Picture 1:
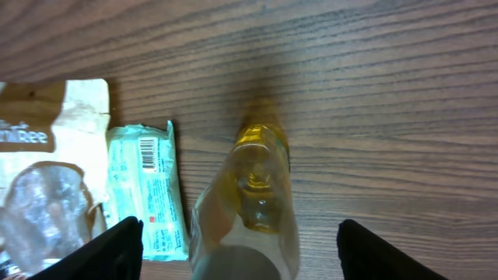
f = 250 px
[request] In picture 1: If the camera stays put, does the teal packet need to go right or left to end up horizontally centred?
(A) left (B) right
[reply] B
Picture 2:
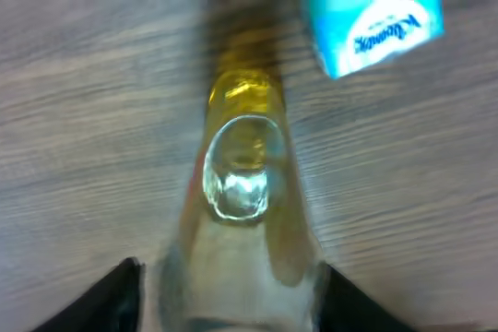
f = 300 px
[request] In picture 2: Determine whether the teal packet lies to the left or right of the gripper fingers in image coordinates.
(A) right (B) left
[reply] A
